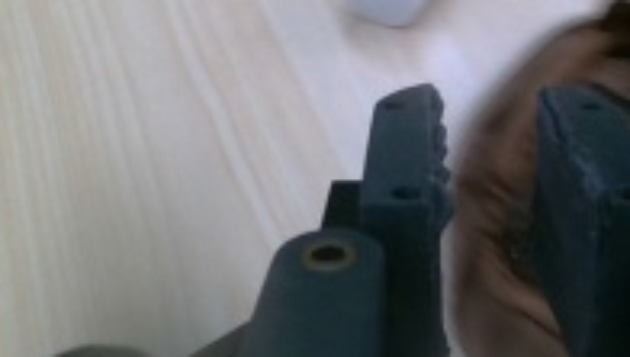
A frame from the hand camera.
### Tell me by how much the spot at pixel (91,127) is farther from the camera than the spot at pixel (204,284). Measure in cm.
Behind the spot at pixel (204,284), at a greater camera distance, sits the spot at pixel (91,127), by 3.6 cm.

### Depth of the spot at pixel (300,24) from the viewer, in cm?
From the viewpoint of this photo, the spot at pixel (300,24) is 21.6 cm away.

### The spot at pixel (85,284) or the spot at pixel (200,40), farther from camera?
Of the spot at pixel (85,284) and the spot at pixel (200,40), the camera is farther from the spot at pixel (200,40).

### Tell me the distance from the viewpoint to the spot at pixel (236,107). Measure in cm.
The distance between the camera and the spot at pixel (236,107) comes out to 20.7 cm.

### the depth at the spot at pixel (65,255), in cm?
The spot at pixel (65,255) appears at a camera distance of 19.7 cm.

